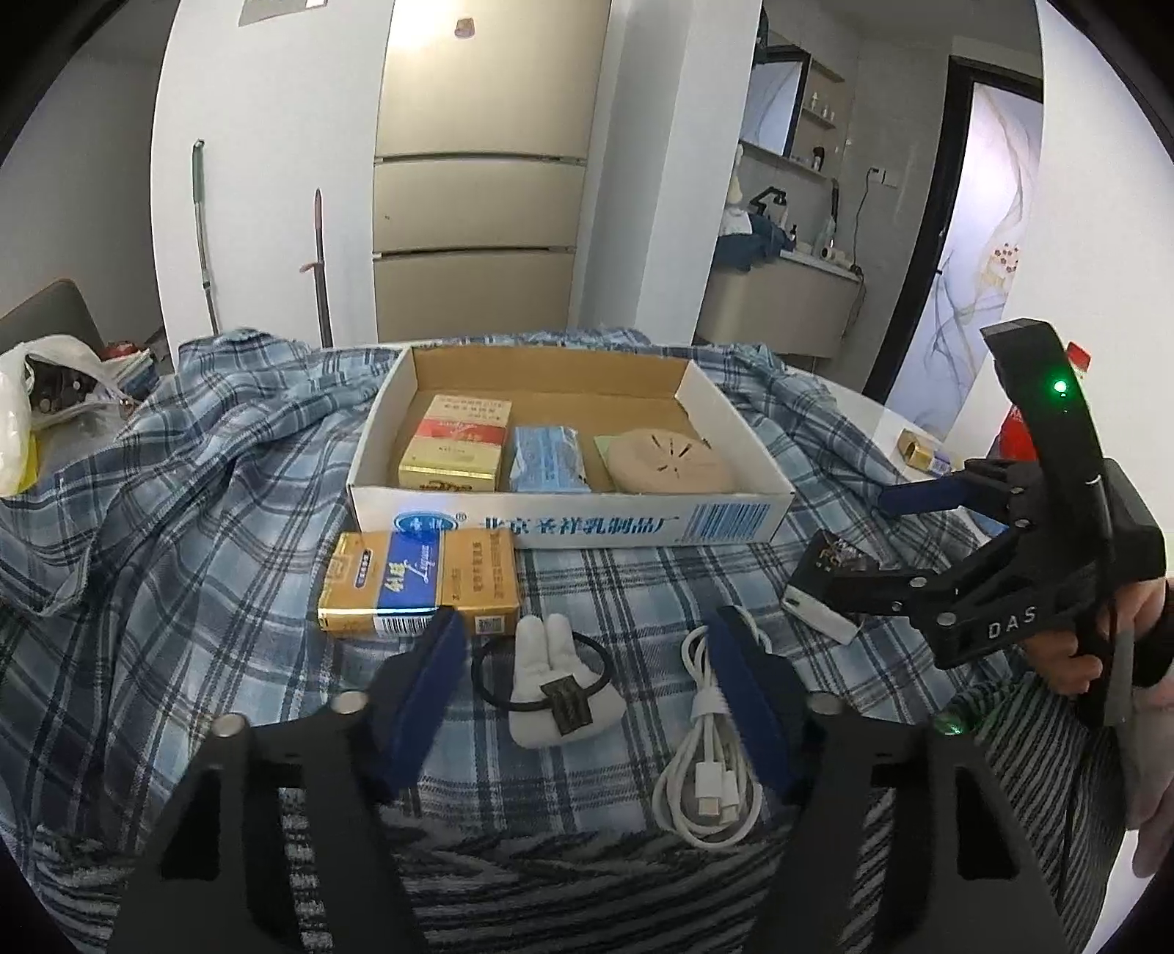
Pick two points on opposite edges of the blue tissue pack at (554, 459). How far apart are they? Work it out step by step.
Real size ≈ 3.9 cm
Edge pixels: (515, 459), (582, 459)
Size in the image = 582 − 515 = 67 px
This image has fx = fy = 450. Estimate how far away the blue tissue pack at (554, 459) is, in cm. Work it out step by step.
Depth = focal length × real size / size in the image = 450 × 3.9 / 67 = 26.2 cm
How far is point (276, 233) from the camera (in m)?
1.050
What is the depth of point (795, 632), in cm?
21.3
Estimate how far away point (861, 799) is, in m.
0.046
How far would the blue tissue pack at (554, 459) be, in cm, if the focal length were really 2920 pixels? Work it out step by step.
Depth = focal length × real size / size in the image = 2920 × 3.9 / 67 = 170.0 cm
